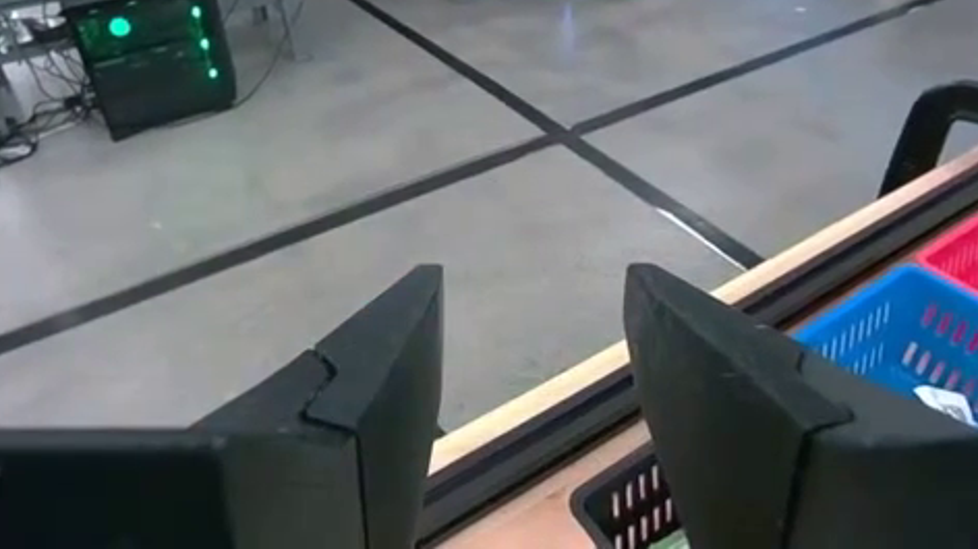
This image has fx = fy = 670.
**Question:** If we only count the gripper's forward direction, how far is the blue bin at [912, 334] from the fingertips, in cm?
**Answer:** 19.3 cm

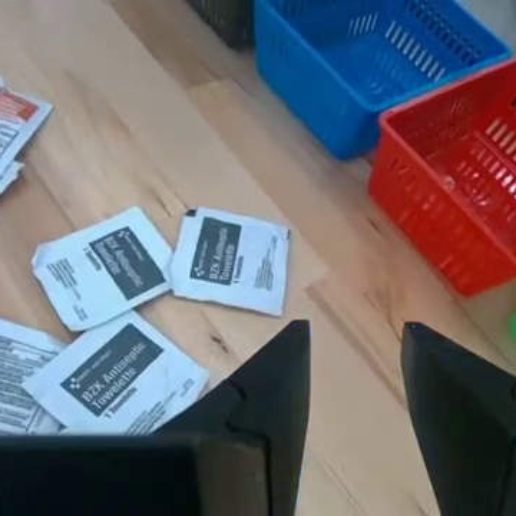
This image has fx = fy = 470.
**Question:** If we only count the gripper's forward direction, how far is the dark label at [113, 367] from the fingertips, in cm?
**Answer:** 6.7 cm

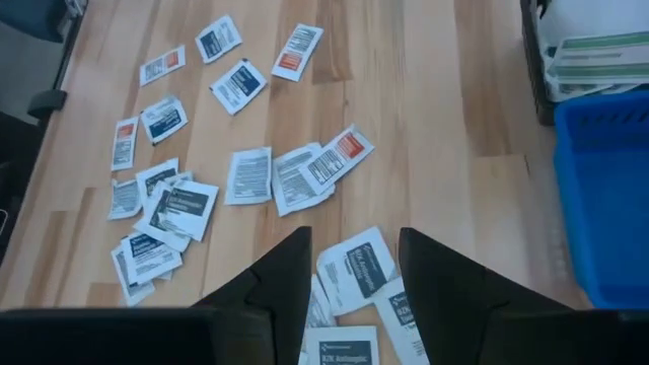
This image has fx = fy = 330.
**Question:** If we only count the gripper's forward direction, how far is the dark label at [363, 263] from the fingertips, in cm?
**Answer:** 11.4 cm

